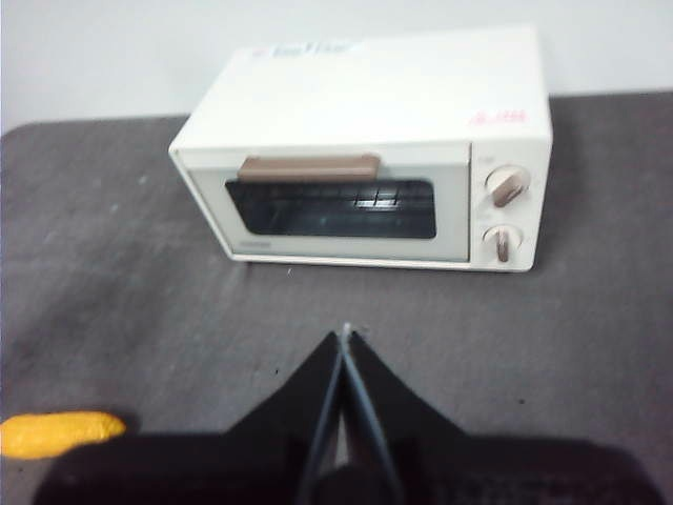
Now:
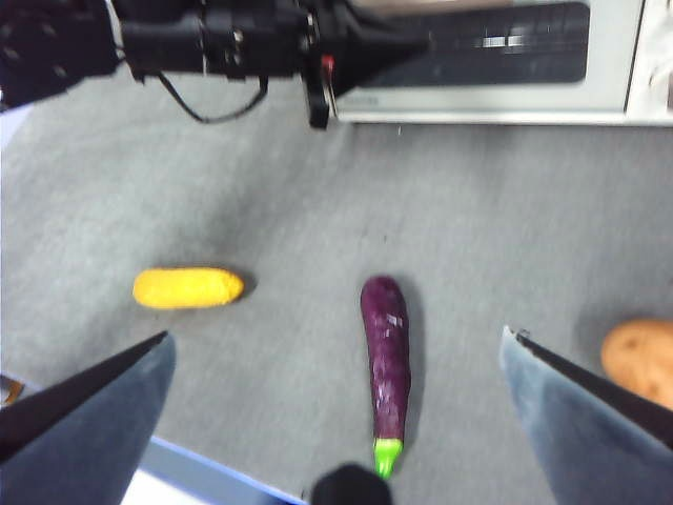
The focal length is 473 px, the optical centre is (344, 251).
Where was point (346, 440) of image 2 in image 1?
out of view
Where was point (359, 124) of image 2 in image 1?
[252, 263]
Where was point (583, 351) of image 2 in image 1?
hidden
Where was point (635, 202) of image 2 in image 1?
[485, 334]
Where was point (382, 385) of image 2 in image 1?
out of view
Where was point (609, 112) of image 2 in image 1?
[457, 261]
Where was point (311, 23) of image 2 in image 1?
moved
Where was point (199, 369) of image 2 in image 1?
out of view
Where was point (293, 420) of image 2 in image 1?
out of view
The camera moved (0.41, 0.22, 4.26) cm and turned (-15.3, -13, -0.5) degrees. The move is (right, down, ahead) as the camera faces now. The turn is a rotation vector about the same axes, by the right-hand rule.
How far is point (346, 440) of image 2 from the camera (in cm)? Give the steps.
Same point in image 1: out of view, so can't triangulate
Depth by eye ≈ 40.8 cm
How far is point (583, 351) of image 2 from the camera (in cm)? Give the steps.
Same point in image 1: hidden, so can't triangulate
Depth by eye ≈ 37.4 cm
